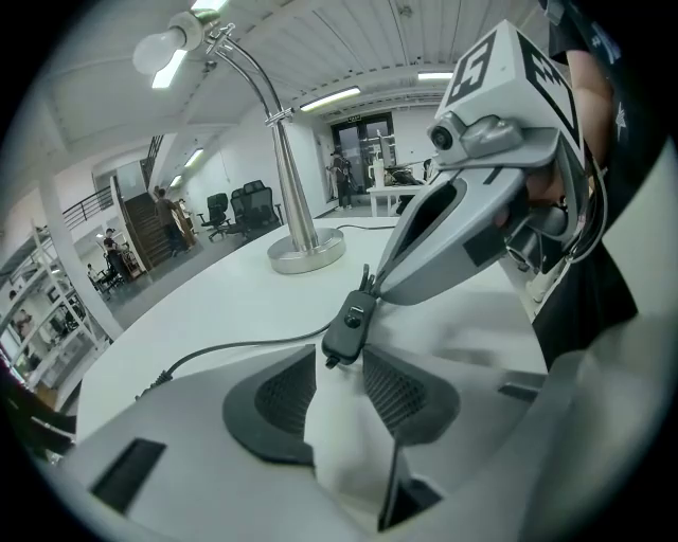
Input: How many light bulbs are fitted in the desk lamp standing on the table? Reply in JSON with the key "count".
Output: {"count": 1}
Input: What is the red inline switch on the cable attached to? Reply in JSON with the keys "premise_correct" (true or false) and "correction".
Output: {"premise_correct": false, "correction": "The inline switch on the cable is black, not red."}
Input: is the surface at (219, 144) nearer to camera compared to the surface at (388, 163)
(Y/N)
Output: N
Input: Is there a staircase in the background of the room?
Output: Yes, on the left side.
Input: Let me know the depth of the inline switch at (346, 324). I need it in millimeters.
Output: roughly 118 mm
